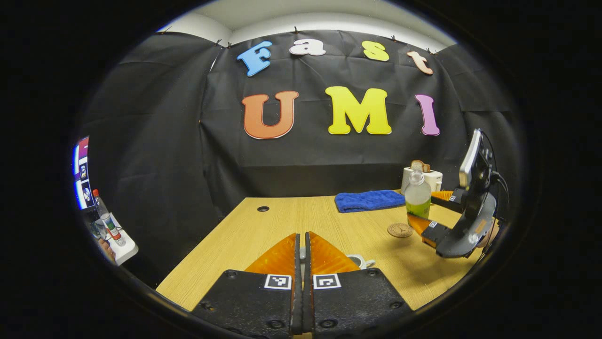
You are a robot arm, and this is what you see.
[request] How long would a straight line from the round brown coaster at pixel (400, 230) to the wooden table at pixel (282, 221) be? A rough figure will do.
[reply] roughly 401 millimeters
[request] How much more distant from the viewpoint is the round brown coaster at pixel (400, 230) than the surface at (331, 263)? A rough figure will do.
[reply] roughly 270 millimeters
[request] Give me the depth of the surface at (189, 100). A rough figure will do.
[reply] roughly 551 millimeters
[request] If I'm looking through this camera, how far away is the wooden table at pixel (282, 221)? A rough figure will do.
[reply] roughly 505 millimeters
